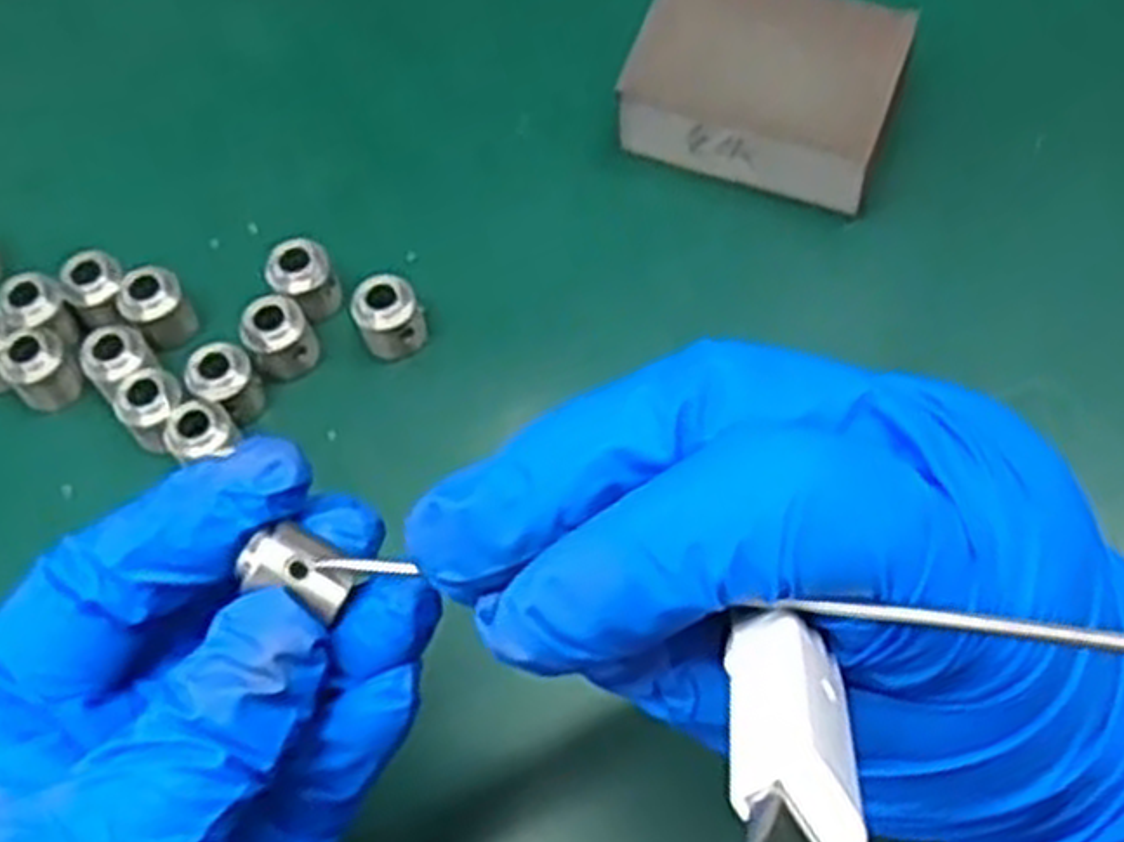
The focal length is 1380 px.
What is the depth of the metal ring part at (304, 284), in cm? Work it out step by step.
Opposite edges: (272, 250), (342, 305)
Real size ≈ 2.3 cm
Apparent size = √((342 - 272)² + (305 - 250)²) = 89 px
Distance = focal length × real size / apparent size = 1380 × 2.3 / 89 = 35.7 cm
